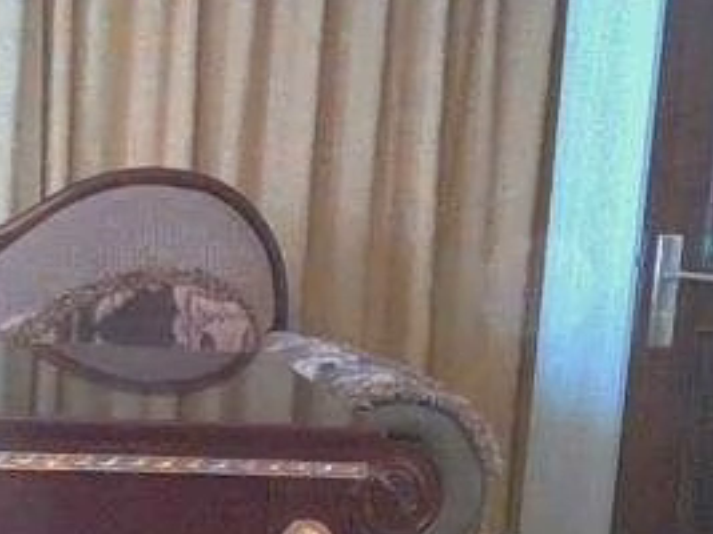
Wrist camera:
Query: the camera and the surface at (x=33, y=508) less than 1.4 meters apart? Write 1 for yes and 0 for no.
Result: 1
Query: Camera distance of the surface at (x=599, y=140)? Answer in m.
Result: about 2.56 meters
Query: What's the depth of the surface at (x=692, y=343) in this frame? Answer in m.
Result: about 2.31 meters
